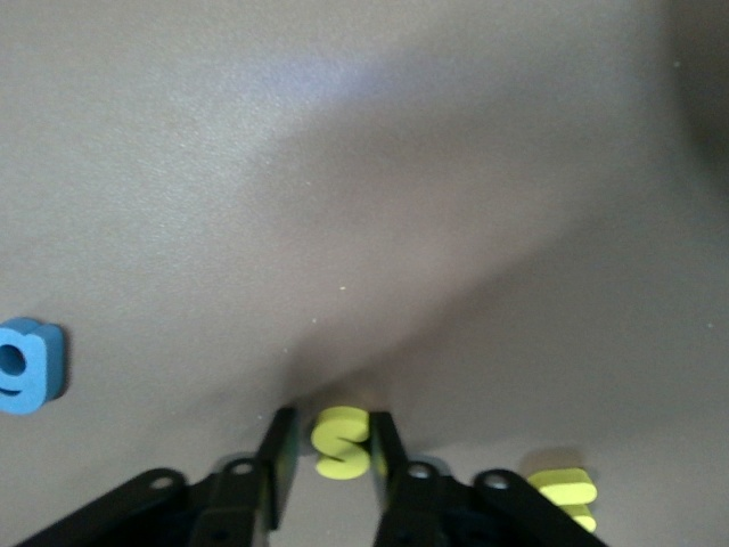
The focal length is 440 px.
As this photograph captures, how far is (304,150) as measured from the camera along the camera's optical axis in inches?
5.15

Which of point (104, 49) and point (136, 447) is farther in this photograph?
point (136, 447)

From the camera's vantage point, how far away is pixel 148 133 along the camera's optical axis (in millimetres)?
131

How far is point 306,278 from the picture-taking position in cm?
14.2

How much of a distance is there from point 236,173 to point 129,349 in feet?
0.24

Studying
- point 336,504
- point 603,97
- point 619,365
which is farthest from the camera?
point 336,504

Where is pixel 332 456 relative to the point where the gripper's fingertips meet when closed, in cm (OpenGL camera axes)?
(-0.2, -0.4, 1.0)

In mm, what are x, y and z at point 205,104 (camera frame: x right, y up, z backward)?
(-47, 50, -128)

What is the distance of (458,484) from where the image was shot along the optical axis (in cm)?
11.8

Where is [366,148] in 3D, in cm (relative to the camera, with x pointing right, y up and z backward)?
(0.0, 3.7, -13.0)

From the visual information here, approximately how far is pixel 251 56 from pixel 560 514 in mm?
141

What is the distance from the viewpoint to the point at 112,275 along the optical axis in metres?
0.14

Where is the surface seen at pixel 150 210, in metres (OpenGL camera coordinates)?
(-0.068, 0.020, -0.138)

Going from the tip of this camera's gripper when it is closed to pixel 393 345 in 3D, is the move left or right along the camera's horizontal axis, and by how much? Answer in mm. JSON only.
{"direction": "right", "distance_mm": 20}

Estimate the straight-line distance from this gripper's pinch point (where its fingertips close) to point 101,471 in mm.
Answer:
92

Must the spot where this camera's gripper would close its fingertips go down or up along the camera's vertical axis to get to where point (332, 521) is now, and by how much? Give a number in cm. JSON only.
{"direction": "down", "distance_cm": 3.5}

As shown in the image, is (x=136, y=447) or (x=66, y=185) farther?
(x=136, y=447)

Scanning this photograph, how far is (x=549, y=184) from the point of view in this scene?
13.0cm

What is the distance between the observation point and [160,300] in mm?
146

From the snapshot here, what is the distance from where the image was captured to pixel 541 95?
123mm

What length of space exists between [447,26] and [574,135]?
0.05 meters

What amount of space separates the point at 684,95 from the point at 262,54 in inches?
4.66

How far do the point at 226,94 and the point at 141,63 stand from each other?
0.03 metres

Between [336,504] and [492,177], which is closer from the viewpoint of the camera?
[492,177]

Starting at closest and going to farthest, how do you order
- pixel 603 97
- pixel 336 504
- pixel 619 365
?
pixel 603 97
pixel 619 365
pixel 336 504

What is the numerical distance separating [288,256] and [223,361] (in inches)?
1.76

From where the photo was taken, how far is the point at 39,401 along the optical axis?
0.15m
